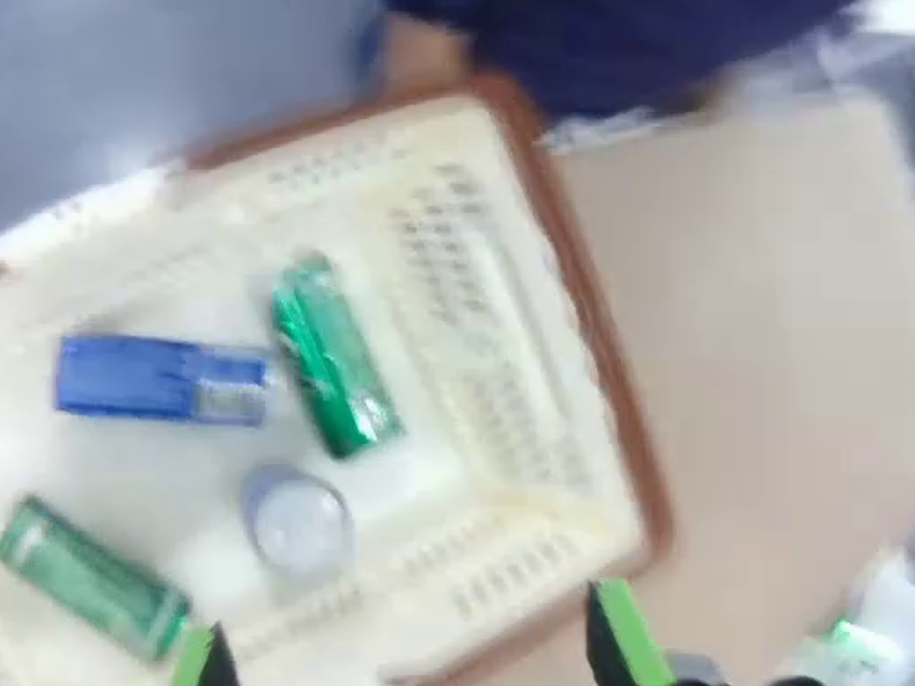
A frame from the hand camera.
Side to side, the width of the blue slim aluminium can located at (163, 378) is about 4.8 cm.
Looking through the camera, the green can located at (336, 360) is about 40.4 cm away.
As far as I can tell, the blue slim aluminium can located at (163, 378) is 38.1 cm from the camera.
